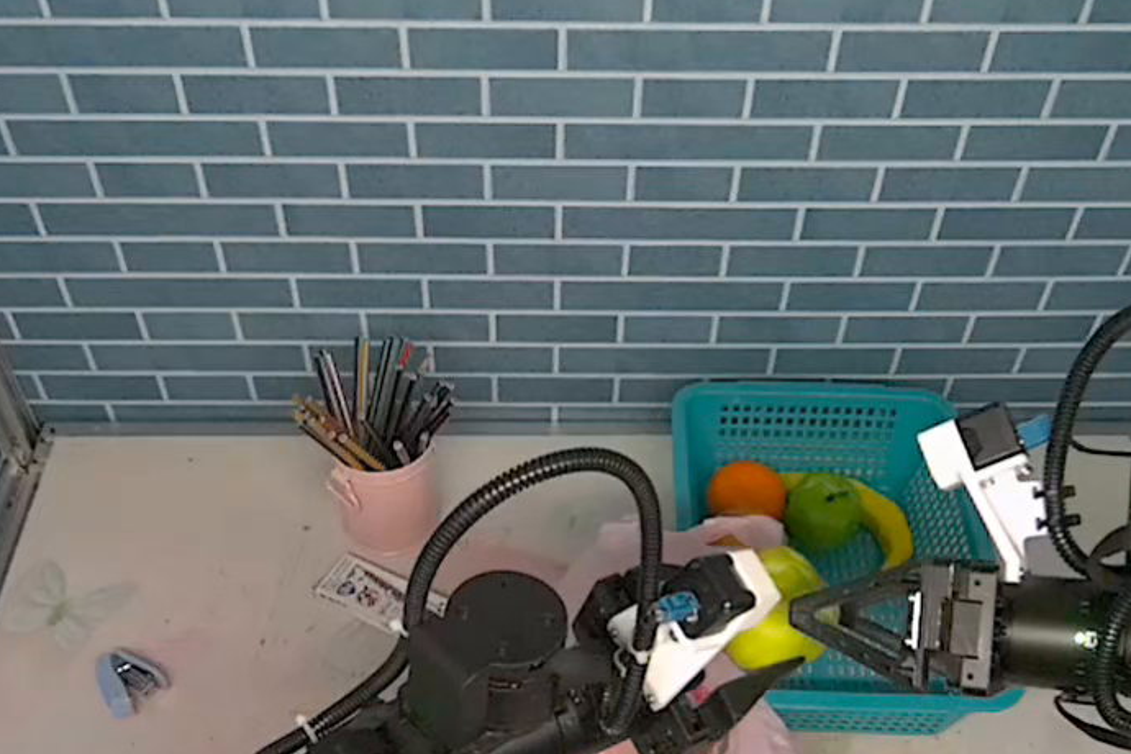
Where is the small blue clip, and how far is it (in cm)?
(125, 677), 102.2 cm
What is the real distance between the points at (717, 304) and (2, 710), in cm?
73.6
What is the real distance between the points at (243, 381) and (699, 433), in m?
0.47
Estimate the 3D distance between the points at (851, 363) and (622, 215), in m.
0.29
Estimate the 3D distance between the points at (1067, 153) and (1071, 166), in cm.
1.2
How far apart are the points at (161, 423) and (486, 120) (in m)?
0.49
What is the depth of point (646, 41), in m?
0.95
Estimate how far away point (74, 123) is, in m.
0.99
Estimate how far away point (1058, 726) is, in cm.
102.1
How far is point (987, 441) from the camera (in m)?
0.61
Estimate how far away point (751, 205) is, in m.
1.07
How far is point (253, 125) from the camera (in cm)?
101.0
